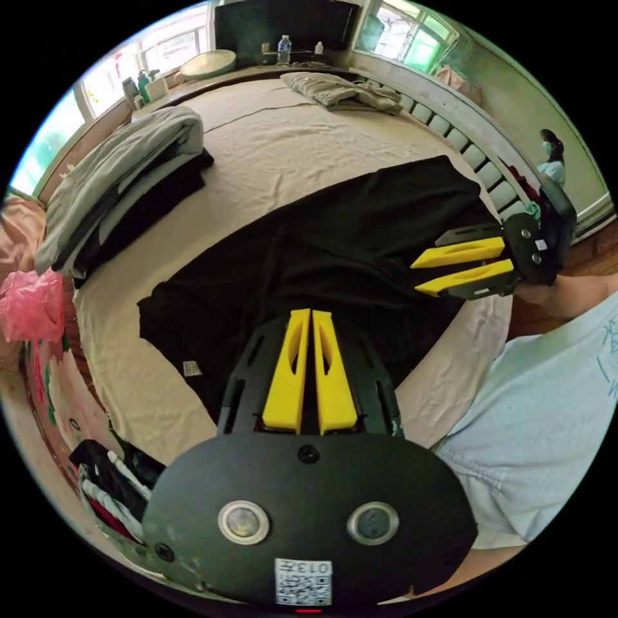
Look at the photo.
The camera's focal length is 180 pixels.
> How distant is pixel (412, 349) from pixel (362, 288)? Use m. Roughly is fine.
0.11 m
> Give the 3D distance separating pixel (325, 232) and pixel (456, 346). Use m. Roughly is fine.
0.27 m
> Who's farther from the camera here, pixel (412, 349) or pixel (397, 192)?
Pixel (397, 192)
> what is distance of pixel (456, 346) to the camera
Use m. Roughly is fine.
0.24 m
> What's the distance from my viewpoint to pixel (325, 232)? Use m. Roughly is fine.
0.23 m
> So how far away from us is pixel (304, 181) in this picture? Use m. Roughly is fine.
0.25 m
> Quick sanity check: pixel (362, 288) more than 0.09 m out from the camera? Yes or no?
Yes
